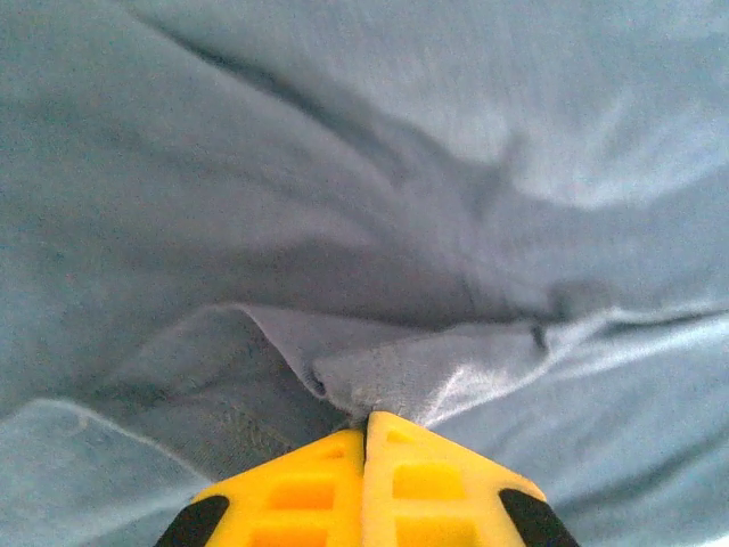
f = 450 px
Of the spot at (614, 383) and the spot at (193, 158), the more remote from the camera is the spot at (614, 383).
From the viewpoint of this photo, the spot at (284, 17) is 11.9 centimetres away.
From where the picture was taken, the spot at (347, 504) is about 6.4 centimetres away.
